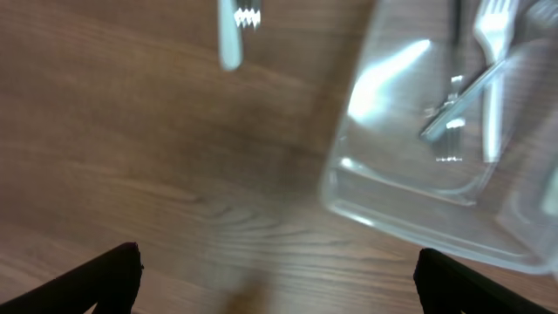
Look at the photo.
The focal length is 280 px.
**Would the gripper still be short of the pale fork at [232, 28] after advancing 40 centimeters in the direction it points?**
no

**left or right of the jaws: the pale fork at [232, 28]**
left

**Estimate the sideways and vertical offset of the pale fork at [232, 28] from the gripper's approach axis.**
left: 4.8 centimeters, up: 6.4 centimeters

